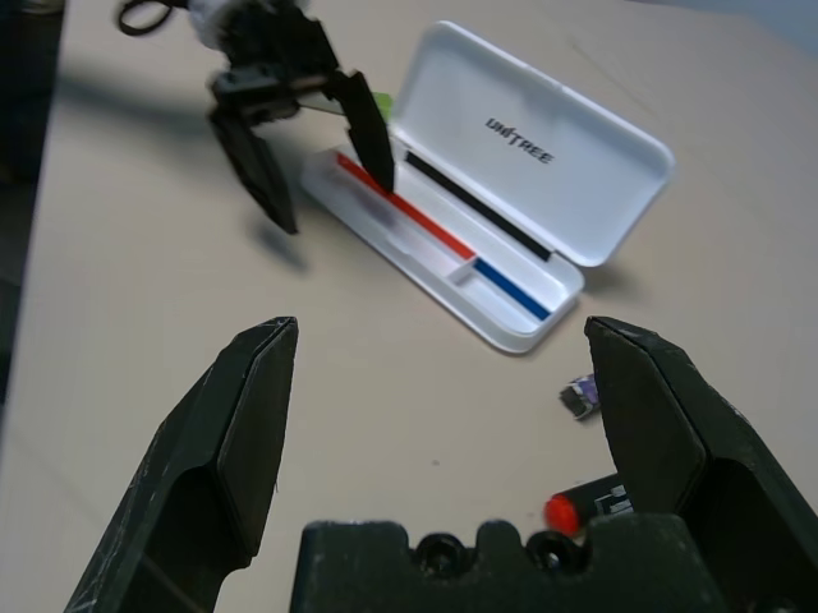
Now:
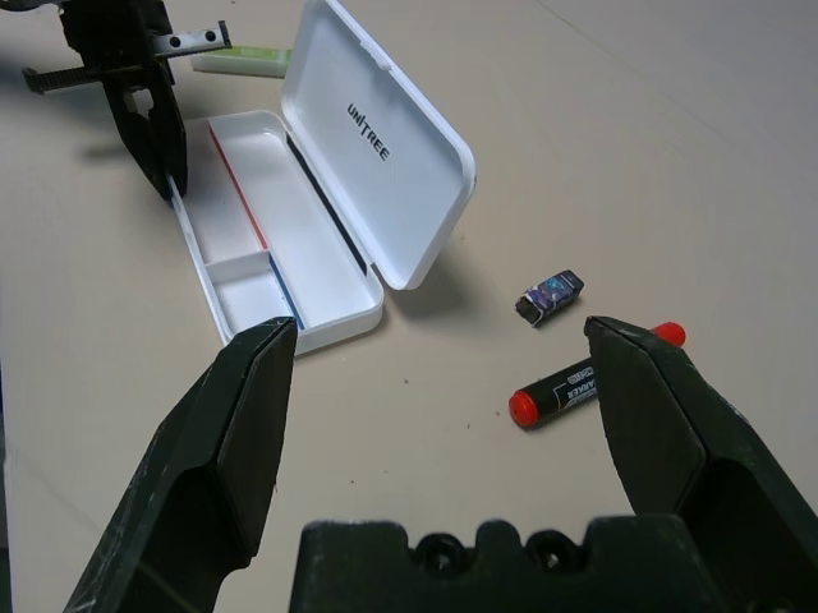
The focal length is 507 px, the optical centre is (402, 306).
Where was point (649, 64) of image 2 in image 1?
[717, 151]
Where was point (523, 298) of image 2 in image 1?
[569, 387]
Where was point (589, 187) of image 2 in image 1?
[647, 272]
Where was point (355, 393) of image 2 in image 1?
[374, 471]
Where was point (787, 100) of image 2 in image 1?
out of view
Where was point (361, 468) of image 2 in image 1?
hidden
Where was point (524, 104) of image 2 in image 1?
hidden
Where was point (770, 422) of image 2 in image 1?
out of view
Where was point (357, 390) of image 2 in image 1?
[376, 466]
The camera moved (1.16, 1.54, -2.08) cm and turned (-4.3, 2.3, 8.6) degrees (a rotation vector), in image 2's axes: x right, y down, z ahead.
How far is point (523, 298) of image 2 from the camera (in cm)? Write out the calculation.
In image 1: (569, 387)
Lens distortion: small
With the camera's turn undone = (569, 387) rotated by (4.3, -2.3, -8.6) degrees = (553, 324)
Parallax in x = 553 - 523 = 30 px
Pixels from centre = 553 - 402 = 151 px
Depth = (focal length * move right - pixels from centre * move ahead) / parallax = (507 * 1.16 - 151 * (-2.08)) / 30 = (588.12 - (-314.08)) / 30 = 902.2 / 30 = 30.1 cm
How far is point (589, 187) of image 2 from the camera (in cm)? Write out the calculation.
In image 1: (647, 272)
Lens distortion: small
With the camera's turn undone = (647, 272) rotated by (4.3, -2.3, -8.6) degrees = (614, 200)
Parallax in x = 614 - 589 = 25 px
Pixels from centre = 614 - 402 = 212 px
Depth = (focal length * move right - pixels from centre * move ahead) / parallax = (507 * 1.16 - 212 * (-2.08)) / 25 = (588.12 - (-440.96)) / 25 = 1029.08 / 25 = 41.2 cm
